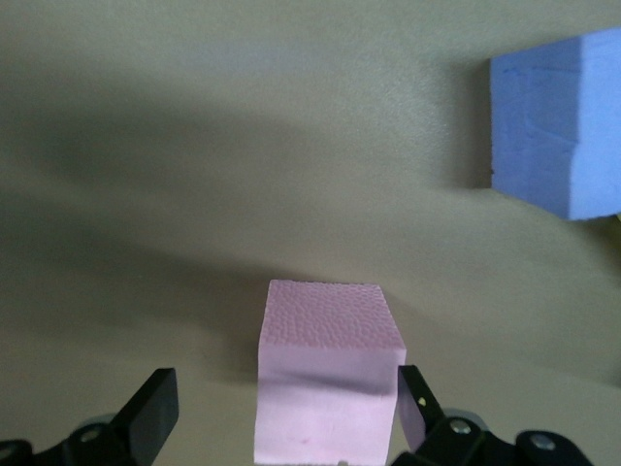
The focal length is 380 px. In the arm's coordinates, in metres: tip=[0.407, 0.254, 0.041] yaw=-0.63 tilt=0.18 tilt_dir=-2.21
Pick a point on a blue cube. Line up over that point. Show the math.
Blue cube: at (558, 127)
Where the gripper would land: (288, 371)
Gap right in the image ~ 0.100 m
Gap up in the image ~ 0.102 m
Image right, in the arm's axes = (cos(yaw), sin(yaw)) = (cos(-0.63), sin(-0.63)) = (0.808, -0.589)
Image up, in the arm's axes = (-sin(yaw), cos(yaw)) = (0.589, 0.808)
Move = gap right * image right + gap up * image up = 0.100 * (0.808, -0.589) + 0.102 * (0.589, 0.808) = (0.141, 0.024) m
New position = tip + move = (0.407, 0.254) + (0.141, 0.024) = (0.548, 0.278) m
Length of the move = sqrt(0.141**2 + 0.024**2) = 0.143 m
Lined up before the move (within 0.02 m)? 0.143 >= 0.02, so no
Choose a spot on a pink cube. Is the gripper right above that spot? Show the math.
Pink cube: at (325, 373)
Where the gripper would land: (288, 371)
Gap right in the image ~ 0.017 m
Gap up in the image ~ 0.007 m
Image right, in the arm's axes = (cos(yaw), sin(yaw)) = (cos(-0.63), sin(-0.63)) = (0.808, -0.589)
Image up, in the arm's axes = (-sin(yaw), cos(yaw)) = (0.589, 0.808)
Move = gap right * image right + gap up * image up = 0.017 * (0.808, -0.589) + 0.007 * (0.589, 0.808) = (0.018, -0.004) m
New position = tip + move = (0.407, 0.254) + (0.018, -0.004) = (0.425, 0.250) m
Length of the move = sqrt(0.018**2 + (-0.004)**2) = 0.018 m
Lined up (within 0.02 m)? 0.018 < 0.02, so yes
